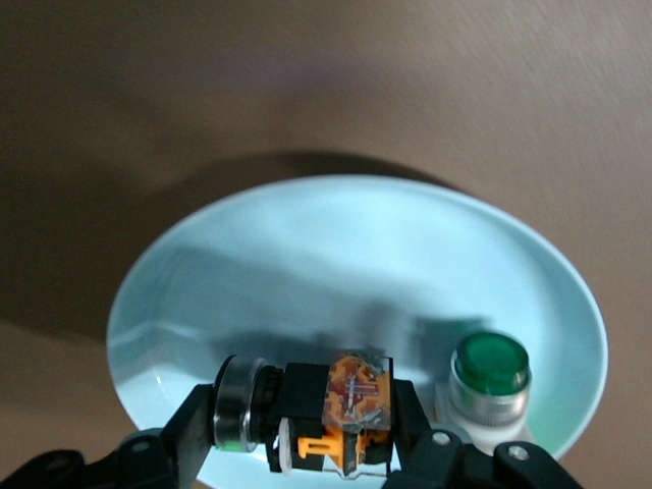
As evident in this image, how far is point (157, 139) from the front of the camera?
0.392 feet

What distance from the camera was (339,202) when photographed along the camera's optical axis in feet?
0.402

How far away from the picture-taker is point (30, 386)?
185 millimetres

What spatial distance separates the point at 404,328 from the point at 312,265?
0.045 m

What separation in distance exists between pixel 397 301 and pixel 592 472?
153mm

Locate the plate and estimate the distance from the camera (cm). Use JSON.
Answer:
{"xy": [336, 254], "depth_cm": 13.4}

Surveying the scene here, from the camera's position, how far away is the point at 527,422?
0.545 ft

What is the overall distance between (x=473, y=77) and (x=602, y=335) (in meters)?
0.094

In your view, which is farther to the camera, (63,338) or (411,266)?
(63,338)

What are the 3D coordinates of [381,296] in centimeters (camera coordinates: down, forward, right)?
(1.7, 14.3, 1.9)

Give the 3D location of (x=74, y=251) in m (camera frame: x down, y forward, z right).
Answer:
(0.001, 0.143, -0.093)

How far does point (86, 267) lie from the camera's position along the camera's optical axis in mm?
147

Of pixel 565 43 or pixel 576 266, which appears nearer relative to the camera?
pixel 565 43

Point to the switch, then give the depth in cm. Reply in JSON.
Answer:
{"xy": [351, 402], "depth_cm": 13.6}

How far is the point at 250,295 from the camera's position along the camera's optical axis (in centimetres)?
14.6

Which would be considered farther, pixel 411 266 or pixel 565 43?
pixel 411 266

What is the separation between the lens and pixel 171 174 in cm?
12.5

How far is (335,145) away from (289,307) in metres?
0.063

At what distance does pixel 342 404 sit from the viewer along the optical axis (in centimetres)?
13.6
